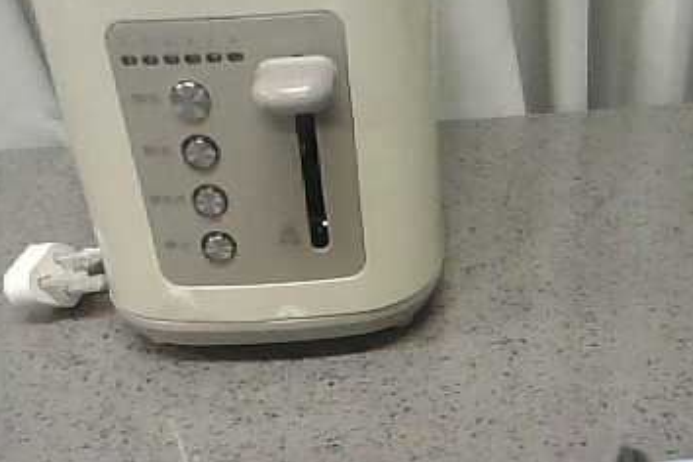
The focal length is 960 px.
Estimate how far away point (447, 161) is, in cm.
58.2
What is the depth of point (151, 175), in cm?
36.6
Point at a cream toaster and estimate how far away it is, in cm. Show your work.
Pixel: (235, 28)
Endpoints: (65, 117), (432, 101)
Apparent size = sqrt((432 - 65)^2 + (117 - 101)^2) = 367 px
Actual size ≈ 13.9 cm
Distance = focal length * actual size / apparent size = 960 * 13.9 / 367 = 36.4 cm
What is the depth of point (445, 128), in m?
0.622
